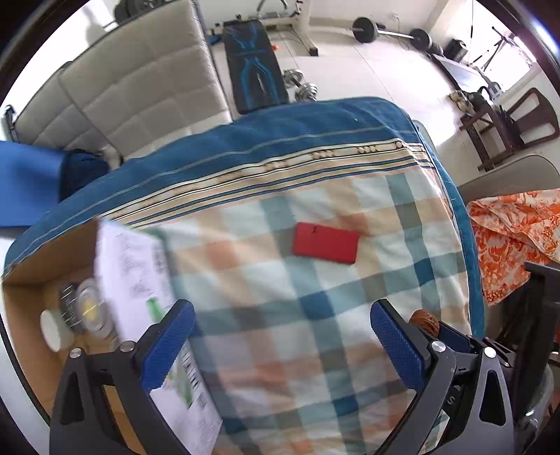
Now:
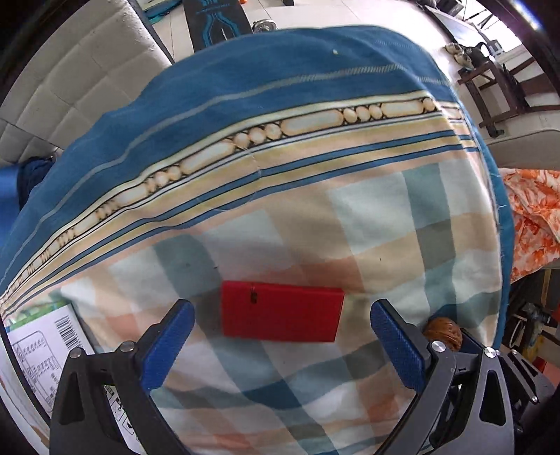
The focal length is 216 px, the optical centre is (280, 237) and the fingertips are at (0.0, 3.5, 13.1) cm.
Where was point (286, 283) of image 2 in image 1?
[330, 226]
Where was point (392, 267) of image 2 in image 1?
[383, 222]
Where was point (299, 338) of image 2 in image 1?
[336, 258]
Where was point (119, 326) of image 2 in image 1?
[217, 248]
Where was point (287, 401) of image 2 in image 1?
[325, 313]
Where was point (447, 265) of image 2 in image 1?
[417, 229]
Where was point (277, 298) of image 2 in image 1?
[325, 232]
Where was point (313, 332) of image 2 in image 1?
[343, 255]
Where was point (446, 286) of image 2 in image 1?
[420, 245]
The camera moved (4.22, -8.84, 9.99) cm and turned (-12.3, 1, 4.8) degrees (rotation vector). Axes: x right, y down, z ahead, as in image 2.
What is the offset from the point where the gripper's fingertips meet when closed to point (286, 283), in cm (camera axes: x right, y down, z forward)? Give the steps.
In image 1: (330, 226)
Lens distortion: small
With the camera's turn undone = (330, 226) rotated by (12.3, -1, -4.8) degrees = (325, 174)
Shift in y = 174 - 283 = -109 px
Pixels from centre = 174 - 237 = -63 px
Depth = (focal length * move down - pixels from centre * move ahead) / shift = (216 * (-8.84) - (-63) * 9.99) / (-109) = (-1909.44 - (-629.37)) / (-109) = -1280.07 / (-109) = 11.7 cm
Right of the camera = (x - centre x) * depth / focal length = (286 - 280) * 11.7 / 216 = 0.3 cm
Down from the camera = (y - centre y) * depth / focal length = (283 - 237) * 11.7 / 216 = 2.5 cm
From the fingertips = (right, down, depth) - fingertips = (0.3, 2.5, 11.7) - (0.0, 3.5, 13.1) = (0.3, -1.0, -1.4) cm
Is that point where the fingertips would close? maybe
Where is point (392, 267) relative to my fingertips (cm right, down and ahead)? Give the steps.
In image 1: (383, 222)
Lens distortion: too large to triangulate
Depth ~ 11.1 cm
Right of the camera ~ 6.4 cm
Down from the camera ~ 1.7 cm
From the fingertips = (right, down, depth) - fingertips = (6.4, 1.7, 11.1) - (0.0, 3.5, 13.1) = (6.4, -1.8, -2.0) cm
Is that point where the fingertips would close? no
